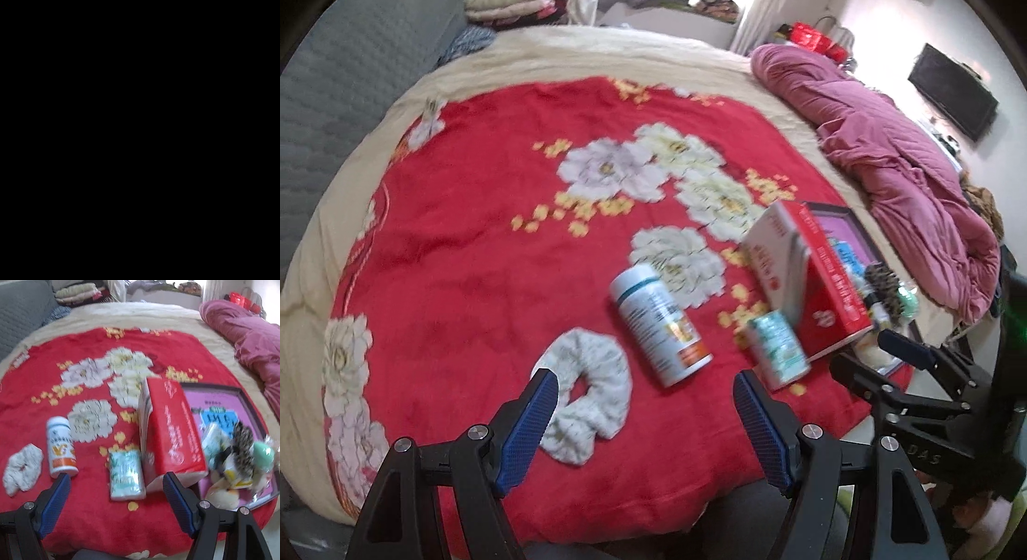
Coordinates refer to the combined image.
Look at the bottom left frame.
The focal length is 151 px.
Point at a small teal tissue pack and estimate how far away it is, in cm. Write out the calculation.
Location: (127, 475)
Opposite edges: (109, 476), (142, 473)
Size in pixels = √((142 - 109)² + (476 - 473)²) = 33 px
Actual size ≈ 4.9 cm
Depth = focal length · actual size / size in pixels = 151 · 4.9 / 33 = 22.4 cm
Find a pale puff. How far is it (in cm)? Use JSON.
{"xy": [224, 498], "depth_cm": 17.2}
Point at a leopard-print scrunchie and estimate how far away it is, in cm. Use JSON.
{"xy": [242, 449], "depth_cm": 15.8}
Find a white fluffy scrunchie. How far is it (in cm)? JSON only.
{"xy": [22, 469], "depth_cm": 25.6}
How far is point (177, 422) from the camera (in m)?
0.198
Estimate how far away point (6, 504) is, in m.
0.211
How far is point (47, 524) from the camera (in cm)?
6.6
